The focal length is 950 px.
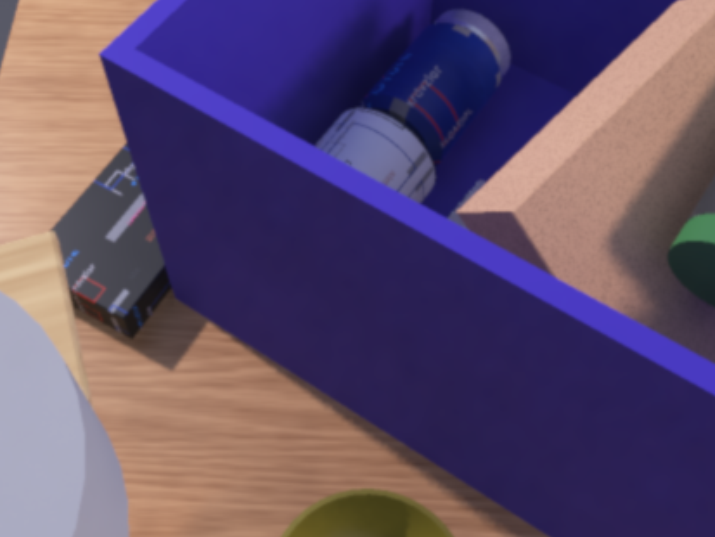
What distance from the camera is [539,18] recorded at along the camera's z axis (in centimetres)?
65.3

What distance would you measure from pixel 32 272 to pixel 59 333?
23 mm

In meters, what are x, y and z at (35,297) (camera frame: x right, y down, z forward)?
(-0.094, 0.008, 0.276)

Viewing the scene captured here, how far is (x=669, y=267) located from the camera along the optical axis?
1.494 feet

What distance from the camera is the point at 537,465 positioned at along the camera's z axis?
465 millimetres

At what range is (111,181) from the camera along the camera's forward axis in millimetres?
612

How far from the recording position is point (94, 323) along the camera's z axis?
591mm

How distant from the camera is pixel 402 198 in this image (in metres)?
0.375

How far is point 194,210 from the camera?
1.569ft

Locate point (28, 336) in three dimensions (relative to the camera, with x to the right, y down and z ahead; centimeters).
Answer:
(-7.6, 1.6, 21.6)

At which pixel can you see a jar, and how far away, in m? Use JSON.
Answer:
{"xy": [444, 78], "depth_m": 0.610}

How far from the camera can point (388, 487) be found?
1.773 ft
